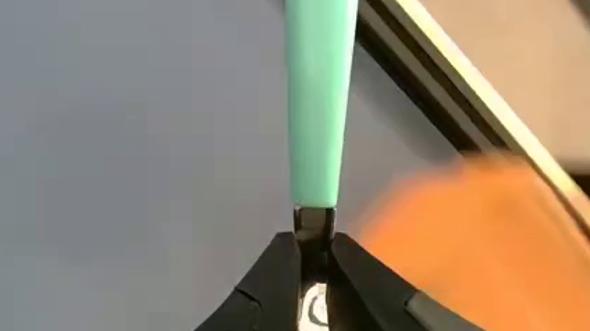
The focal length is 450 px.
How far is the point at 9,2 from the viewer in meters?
0.187

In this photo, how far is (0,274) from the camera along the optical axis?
18.4 cm

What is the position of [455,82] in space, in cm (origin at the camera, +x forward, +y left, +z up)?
(23.9, -8.3, 4.3)

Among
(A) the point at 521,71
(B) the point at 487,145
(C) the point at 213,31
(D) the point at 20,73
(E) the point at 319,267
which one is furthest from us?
(A) the point at 521,71

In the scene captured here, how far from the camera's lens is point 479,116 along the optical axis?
0.244 meters

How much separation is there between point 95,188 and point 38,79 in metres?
0.052

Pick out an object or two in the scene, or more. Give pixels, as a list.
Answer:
- teal-handled spoon (322,71)

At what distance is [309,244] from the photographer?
3.78 inches

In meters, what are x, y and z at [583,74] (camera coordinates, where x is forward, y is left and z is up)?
(1.339, -0.833, 0.262)

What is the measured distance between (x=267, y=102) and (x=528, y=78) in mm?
1250

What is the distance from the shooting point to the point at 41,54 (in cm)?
19.0

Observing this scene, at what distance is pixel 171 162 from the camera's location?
0.207 m

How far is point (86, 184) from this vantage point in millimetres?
196

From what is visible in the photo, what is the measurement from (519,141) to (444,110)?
0.171 ft

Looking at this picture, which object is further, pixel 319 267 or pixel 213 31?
pixel 213 31

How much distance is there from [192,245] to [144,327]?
0.143 ft

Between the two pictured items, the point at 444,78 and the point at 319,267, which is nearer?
the point at 319,267

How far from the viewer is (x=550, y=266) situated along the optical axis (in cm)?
22.5
